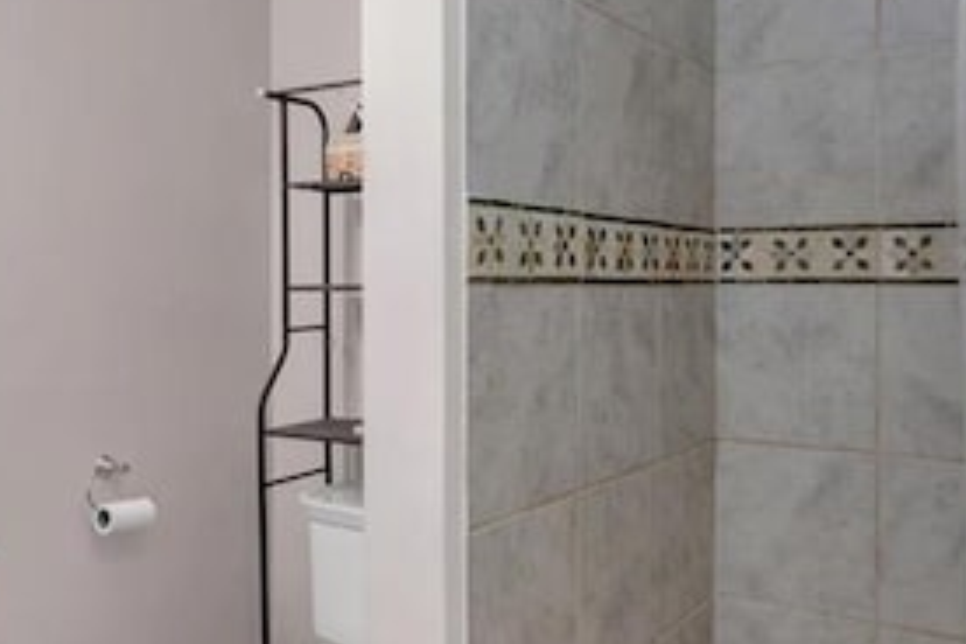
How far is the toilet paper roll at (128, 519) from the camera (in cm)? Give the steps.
Edges: (91, 522), (158, 510)
Actual size ≈ 14.6 cm
Size in the image = √((158 - 91)² + (522 - 510)²) = 68 px
Focal length ≈ 1060 px
Distance from the camera = focal length × actual size / size in the image = 1060 × 14.6 / 68 = 227.6 cm
